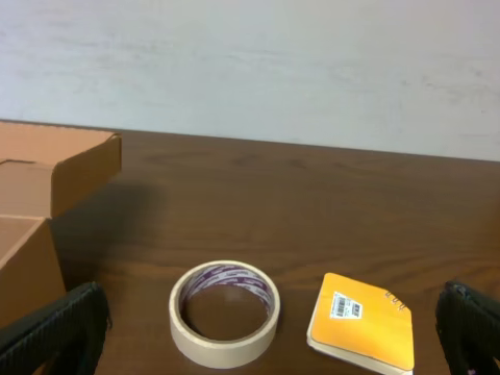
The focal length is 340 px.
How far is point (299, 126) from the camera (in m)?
0.614
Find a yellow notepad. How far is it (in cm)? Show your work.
Pixel: (359, 329)
Opposite edges: (315, 309), (411, 340)
Size in the image = √((411 − 315)² + (340 − 309)²) = 101 px
Actual size ≈ 8.0 cm
Depth = focal length × actual size ÷ size in the image = 340 × 8.0 ÷ 101 = 26.9 cm
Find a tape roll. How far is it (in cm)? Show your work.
Pixel: (214, 353)
Opposite edges: (170, 314), (278, 314)
Size in the image = 278 − 170 = 108 px
Actual size ≈ 8.3 cm
Depth = focal length × actual size ÷ size in the image = 340 × 8.3 ÷ 108 = 26.1 cm
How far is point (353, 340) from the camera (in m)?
0.266
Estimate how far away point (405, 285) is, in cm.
34.5
